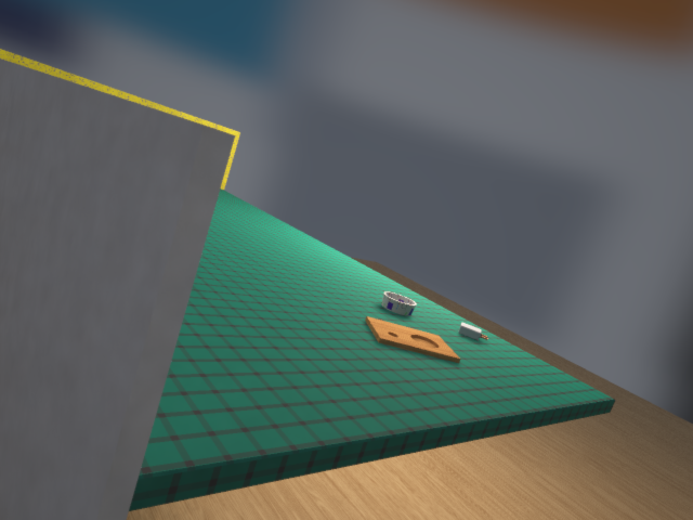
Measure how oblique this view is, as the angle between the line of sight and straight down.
81°.
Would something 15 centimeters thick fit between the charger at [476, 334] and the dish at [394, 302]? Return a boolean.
False
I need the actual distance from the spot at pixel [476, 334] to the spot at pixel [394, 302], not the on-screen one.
19 centimeters.
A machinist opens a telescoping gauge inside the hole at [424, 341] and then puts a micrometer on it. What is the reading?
5 centimeters.
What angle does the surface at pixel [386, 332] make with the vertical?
88°.
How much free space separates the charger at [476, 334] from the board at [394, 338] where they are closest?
12 centimeters.
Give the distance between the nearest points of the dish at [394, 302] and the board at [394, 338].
11 centimeters.
